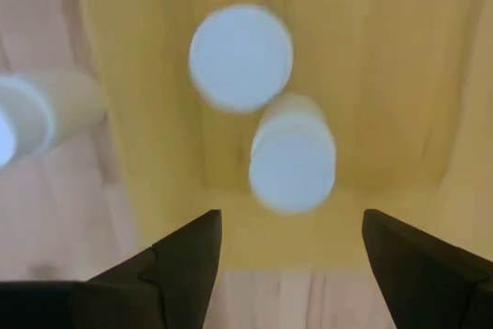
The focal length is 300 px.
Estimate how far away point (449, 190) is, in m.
0.197
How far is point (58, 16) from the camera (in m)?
0.175
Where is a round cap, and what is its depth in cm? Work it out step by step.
Position in the image: (241, 46)
Endpoints: (189, 59), (291, 59)
Span in pixels = 291 - 189 = 102 px
Real span ≈ 3.8 cm
Depth = focal length · real span / span in pixels = 300 · 3.8 / 102 = 11.2 cm
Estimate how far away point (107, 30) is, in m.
0.176
